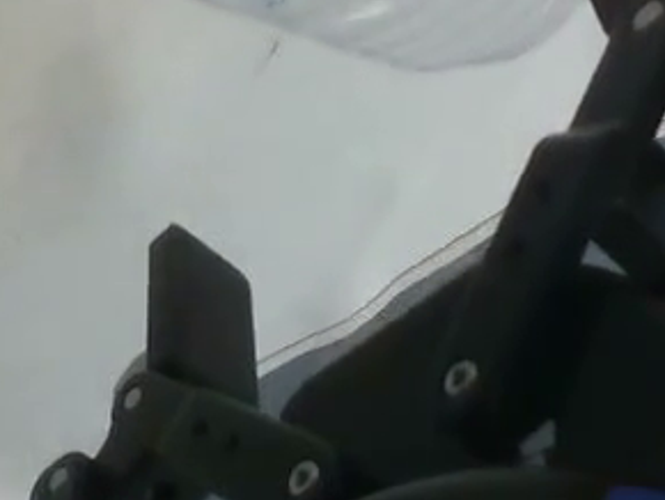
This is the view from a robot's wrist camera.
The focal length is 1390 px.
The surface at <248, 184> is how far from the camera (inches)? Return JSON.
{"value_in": 19.3}
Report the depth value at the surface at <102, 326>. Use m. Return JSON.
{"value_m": 0.523}
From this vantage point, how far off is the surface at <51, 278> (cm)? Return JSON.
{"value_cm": 46.7}
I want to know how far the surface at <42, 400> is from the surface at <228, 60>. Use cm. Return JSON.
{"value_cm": 20.3}
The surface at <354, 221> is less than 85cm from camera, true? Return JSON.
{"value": true}
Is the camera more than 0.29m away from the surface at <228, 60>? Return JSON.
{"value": true}
